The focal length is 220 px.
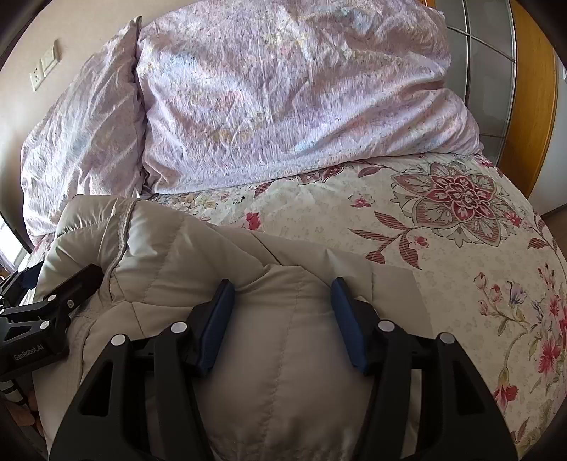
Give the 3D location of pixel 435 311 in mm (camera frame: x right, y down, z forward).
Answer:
(106, 55, 117)

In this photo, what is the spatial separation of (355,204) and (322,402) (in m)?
0.18

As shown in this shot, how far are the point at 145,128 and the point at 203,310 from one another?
35.1cm

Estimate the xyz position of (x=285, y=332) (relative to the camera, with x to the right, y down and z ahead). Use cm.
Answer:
(0.2, 4.9, 9.8)

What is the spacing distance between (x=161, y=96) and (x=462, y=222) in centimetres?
41.4

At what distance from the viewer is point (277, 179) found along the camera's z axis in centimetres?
26.6

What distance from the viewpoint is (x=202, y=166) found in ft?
0.92

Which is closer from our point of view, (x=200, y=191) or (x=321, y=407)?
(x=321, y=407)

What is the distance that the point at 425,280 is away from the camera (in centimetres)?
13.6

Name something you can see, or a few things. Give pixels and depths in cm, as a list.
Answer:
- jacket (284, 355): 8.9 cm

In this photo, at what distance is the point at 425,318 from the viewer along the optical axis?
100 millimetres

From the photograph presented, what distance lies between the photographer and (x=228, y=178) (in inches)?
10.85

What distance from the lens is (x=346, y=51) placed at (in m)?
0.19

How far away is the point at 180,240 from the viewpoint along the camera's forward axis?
4.32 inches

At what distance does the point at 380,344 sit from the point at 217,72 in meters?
0.30

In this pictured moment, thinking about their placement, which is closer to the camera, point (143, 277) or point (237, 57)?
point (143, 277)

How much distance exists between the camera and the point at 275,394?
0.243 feet

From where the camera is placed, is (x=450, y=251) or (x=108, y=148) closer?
(x=450, y=251)
